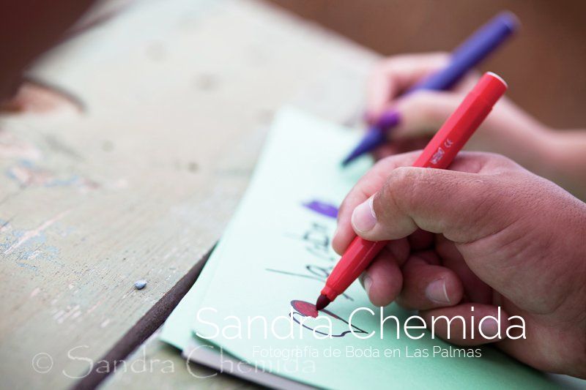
Operator: What is the depth value of the surface at [573, 173]? Roughly is fine.
Robot: 54 cm
Operator: I'd like to know the distance between the surface at [99, 225] and the red marker pen at [428, 159]. Roughly is fine.
Robot: 15 cm
Operator: What's the depth to the red marker pen? Roughly is fine.
Robot: 37 cm
